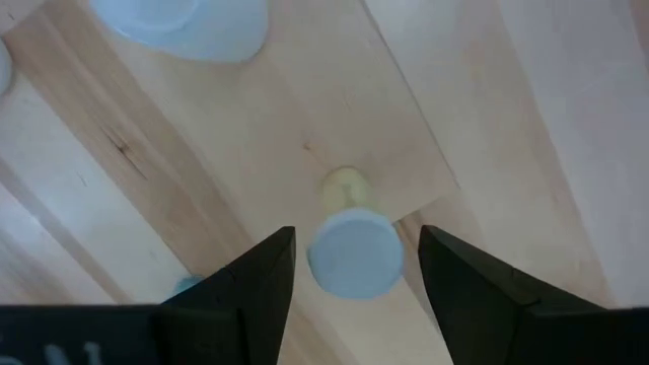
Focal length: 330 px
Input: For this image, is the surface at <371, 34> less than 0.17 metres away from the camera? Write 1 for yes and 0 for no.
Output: 1
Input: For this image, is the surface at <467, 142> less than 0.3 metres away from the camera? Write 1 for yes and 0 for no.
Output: 1
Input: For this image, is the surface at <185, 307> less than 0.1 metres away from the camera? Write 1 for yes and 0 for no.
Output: 1
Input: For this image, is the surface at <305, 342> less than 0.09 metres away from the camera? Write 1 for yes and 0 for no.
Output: 0
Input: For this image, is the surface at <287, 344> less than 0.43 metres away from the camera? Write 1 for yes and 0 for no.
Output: 1
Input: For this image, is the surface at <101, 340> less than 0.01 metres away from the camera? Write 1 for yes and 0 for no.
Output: 0
